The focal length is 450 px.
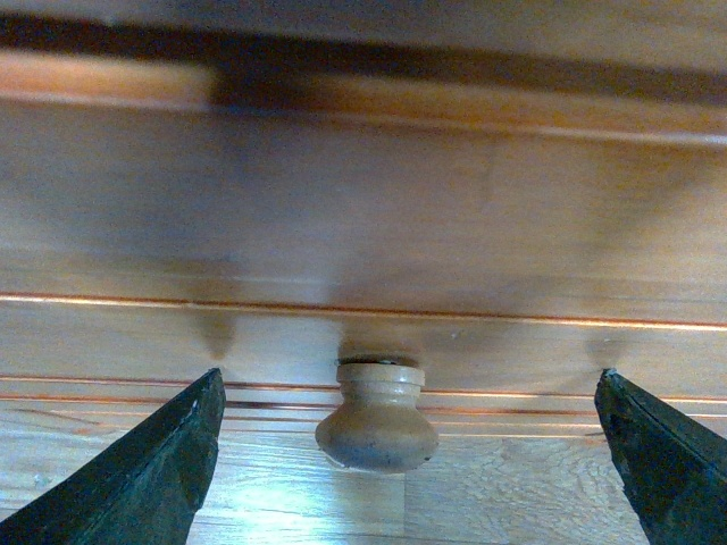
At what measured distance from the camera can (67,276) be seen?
0.066m

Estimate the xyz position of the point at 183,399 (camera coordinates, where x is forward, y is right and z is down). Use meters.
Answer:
(0.084, -0.034, 0.022)

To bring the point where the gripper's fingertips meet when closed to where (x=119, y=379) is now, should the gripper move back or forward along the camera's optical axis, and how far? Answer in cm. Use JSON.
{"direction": "forward", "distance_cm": 2.2}

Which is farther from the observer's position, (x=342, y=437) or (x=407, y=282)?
(x=342, y=437)

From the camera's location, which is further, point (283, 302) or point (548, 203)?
point (283, 302)

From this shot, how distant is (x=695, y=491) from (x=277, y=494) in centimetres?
37.0

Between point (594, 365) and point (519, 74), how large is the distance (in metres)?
0.083

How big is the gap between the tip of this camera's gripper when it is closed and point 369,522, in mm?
337

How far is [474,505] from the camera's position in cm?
39.3

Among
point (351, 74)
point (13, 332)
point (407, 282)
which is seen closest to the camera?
point (351, 74)

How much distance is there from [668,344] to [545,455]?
376 mm

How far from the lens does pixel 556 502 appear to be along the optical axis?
0.399 meters

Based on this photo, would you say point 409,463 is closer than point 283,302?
No

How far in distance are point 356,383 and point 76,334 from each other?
56mm

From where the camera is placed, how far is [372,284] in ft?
0.210

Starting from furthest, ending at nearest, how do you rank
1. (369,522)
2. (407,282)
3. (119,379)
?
(369,522), (119,379), (407,282)

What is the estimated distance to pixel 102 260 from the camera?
6.2 centimetres

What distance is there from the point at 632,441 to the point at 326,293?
6.7 cm

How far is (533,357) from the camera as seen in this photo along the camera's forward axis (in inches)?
3.71

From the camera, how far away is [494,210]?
0.051 m

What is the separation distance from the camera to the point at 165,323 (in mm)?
82

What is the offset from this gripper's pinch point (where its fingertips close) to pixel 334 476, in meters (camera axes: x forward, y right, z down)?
(0.294, -0.034, 0.151)

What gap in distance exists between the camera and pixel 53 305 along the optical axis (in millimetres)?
74

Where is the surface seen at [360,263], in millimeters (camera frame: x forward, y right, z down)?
(61, 0, -2)

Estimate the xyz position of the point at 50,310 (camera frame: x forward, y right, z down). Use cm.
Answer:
(7.6, -5.3, 0.5)

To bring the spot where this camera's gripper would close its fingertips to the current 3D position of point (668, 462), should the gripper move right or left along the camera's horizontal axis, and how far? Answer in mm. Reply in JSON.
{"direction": "right", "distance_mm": 45}

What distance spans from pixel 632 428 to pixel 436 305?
50 mm
